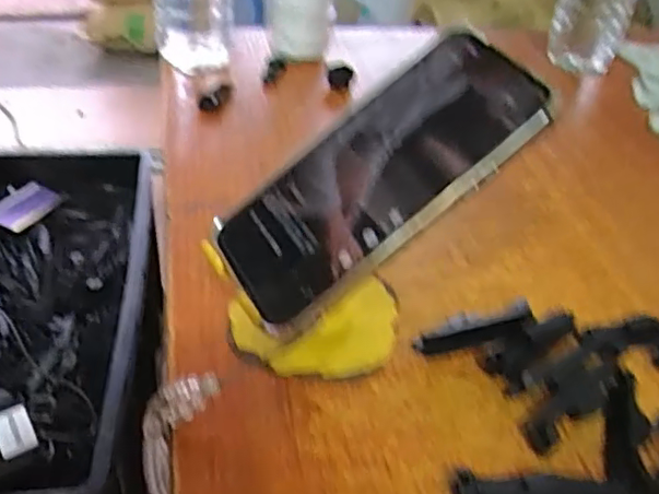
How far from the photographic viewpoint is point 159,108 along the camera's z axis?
1683 millimetres

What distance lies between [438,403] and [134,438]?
1.616 ft

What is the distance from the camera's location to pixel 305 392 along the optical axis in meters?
0.323

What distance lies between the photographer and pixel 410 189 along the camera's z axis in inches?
11.54

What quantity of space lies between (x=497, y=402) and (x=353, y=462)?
84 millimetres

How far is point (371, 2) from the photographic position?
110.6 centimetres

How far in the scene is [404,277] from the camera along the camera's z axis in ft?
1.293

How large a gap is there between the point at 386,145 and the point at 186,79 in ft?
1.080

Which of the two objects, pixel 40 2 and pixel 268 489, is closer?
pixel 268 489

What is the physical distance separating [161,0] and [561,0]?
1.345ft

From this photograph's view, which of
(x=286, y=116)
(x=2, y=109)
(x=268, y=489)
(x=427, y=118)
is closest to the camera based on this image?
(x=268, y=489)

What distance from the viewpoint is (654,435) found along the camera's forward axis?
31.5cm

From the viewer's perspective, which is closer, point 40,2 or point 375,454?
point 375,454

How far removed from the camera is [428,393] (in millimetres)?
329

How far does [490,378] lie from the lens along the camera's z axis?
1.106 ft

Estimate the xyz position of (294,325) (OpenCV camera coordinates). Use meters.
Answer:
(-0.016, 0.035, 0.290)

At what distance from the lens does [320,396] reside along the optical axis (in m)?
0.322

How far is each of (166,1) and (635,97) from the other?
45.0 cm

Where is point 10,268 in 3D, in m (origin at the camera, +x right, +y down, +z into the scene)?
(-0.429, 0.029, 0.869)

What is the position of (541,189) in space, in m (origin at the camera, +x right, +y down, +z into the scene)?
(0.160, -0.043, 0.488)

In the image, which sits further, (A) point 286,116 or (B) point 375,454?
(A) point 286,116

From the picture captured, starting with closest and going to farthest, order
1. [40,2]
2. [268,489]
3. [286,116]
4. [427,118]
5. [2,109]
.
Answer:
[268,489] < [427,118] < [286,116] < [2,109] < [40,2]

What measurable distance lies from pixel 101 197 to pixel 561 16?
2.250 ft
